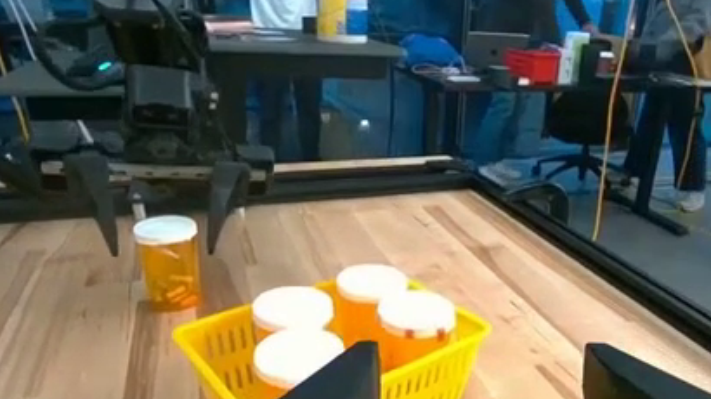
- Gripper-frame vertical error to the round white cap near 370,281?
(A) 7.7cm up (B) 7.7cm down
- B
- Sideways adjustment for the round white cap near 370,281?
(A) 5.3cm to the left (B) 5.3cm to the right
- A
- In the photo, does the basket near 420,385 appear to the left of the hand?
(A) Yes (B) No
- A
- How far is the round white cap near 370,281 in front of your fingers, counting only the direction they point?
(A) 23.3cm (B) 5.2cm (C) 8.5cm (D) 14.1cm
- A
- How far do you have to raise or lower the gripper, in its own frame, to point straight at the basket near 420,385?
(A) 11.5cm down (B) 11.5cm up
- A
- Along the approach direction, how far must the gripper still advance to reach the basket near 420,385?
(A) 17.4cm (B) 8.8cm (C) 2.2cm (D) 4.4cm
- A
